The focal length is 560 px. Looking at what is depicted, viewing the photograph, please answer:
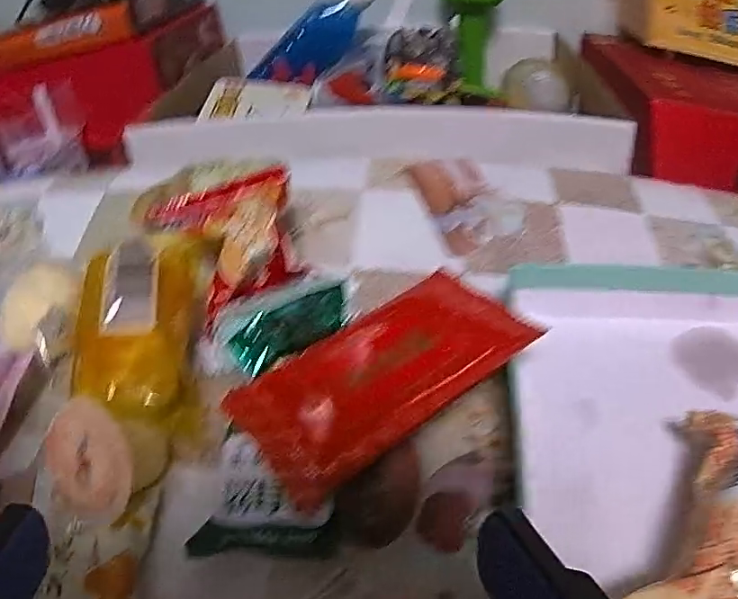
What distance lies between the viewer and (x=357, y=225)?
32.8 centimetres

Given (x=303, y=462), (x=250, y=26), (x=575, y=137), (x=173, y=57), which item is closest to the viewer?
(x=303, y=462)

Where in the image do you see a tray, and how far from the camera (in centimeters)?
(699, 302), 25.4 centimeters

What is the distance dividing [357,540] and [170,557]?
0.228ft

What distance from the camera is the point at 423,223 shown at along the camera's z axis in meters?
0.326

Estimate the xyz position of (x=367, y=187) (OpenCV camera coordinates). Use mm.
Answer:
(1, -71, 350)

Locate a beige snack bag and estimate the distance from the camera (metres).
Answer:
[717, 527], 0.138 metres

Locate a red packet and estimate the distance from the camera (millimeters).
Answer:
(375, 383), 196 millimeters

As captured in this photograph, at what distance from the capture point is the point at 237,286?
0.257 metres

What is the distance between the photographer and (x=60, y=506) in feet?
0.596

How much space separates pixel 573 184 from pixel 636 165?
0.150 m

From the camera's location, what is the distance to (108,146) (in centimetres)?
54.7

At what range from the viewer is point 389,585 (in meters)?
0.171

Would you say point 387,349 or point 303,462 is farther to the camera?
point 387,349

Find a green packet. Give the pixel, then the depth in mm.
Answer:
(263,500), 173 mm

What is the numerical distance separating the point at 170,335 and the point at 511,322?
0.142m

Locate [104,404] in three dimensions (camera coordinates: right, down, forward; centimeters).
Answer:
(-10.6, 4.2, 20.3)

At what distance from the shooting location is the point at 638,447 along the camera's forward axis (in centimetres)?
20.6

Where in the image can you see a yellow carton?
(708,5)

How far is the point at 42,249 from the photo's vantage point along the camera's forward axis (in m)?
0.339

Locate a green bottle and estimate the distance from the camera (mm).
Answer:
(470, 23), 581 mm

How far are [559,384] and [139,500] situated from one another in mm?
183

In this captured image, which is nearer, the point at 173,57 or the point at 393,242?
the point at 393,242
